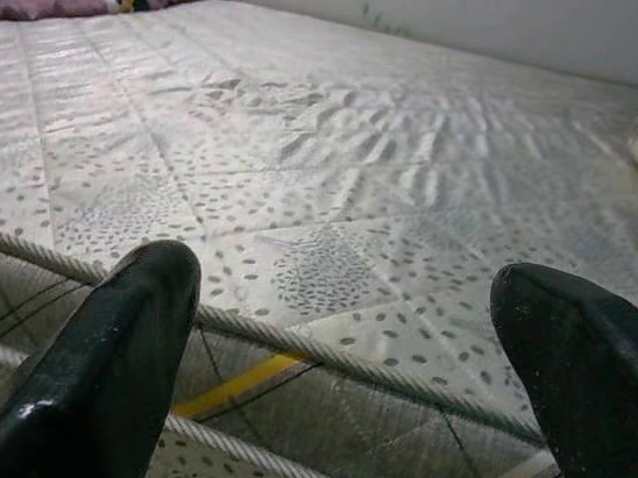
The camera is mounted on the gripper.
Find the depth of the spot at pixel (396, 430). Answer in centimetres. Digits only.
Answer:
24.3
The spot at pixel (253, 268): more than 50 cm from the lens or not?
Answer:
Nope
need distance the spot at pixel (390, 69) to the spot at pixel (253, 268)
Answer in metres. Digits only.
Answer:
0.739
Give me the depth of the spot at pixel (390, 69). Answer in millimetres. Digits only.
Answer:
930
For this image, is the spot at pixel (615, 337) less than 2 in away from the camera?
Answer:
Nope
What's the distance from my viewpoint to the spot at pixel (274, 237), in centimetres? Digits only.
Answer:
34.1
